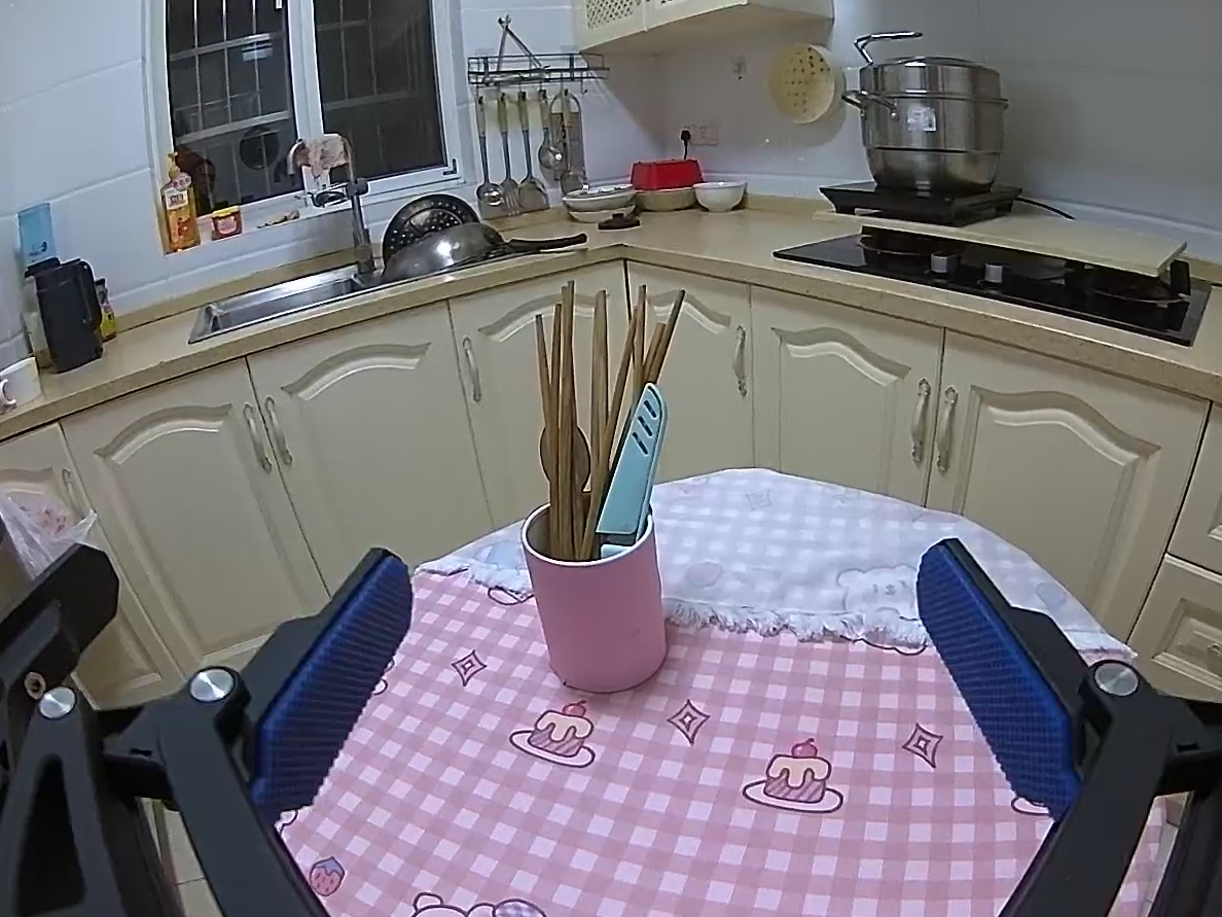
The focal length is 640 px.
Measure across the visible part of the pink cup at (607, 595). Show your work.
True span ~ 7.7 cm
Opposite edges: (536, 604), (661, 590)
Apparent span = sqrt((661 - 536)**2 + (604 - 590)**2) = 126 px
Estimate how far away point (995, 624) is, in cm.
8.3
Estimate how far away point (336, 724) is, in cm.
7.5
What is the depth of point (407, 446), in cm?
124.6
